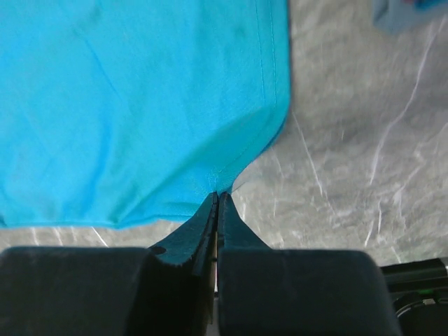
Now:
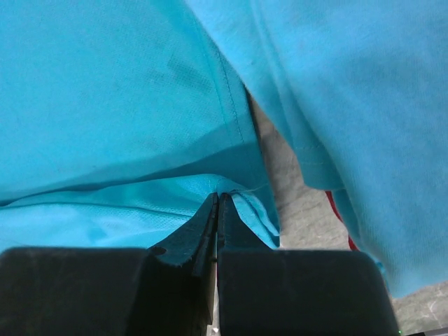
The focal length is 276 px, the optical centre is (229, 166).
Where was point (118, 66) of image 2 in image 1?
out of view
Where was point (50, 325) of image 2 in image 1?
on the gripper
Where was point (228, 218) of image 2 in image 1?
on the gripper
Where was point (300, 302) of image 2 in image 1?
on the gripper
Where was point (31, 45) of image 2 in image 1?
out of view
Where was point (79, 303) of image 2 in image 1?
on the gripper
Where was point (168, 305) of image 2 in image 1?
on the gripper
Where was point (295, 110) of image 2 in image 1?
moved
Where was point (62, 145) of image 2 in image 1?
out of view
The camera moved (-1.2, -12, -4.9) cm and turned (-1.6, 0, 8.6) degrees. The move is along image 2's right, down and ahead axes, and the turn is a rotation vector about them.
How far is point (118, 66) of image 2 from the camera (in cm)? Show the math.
Match in image 1: out of view, so can't triangulate
Depth ≈ 17.7 cm
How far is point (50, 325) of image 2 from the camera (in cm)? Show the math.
Match in image 1: it moves with the camera, so can't triangulate
Depth ≈ 2.9 cm
